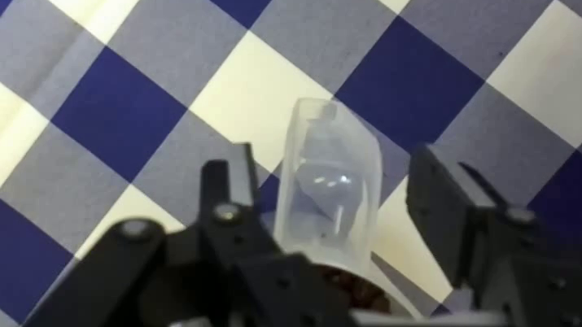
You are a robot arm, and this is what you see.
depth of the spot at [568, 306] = 10 centimetres
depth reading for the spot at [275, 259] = 11 centimetres
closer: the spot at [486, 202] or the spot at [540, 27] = the spot at [486, 202]
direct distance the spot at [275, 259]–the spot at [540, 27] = 18 centimetres
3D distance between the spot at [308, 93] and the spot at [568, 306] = 15 centimetres
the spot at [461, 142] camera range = 24 centimetres
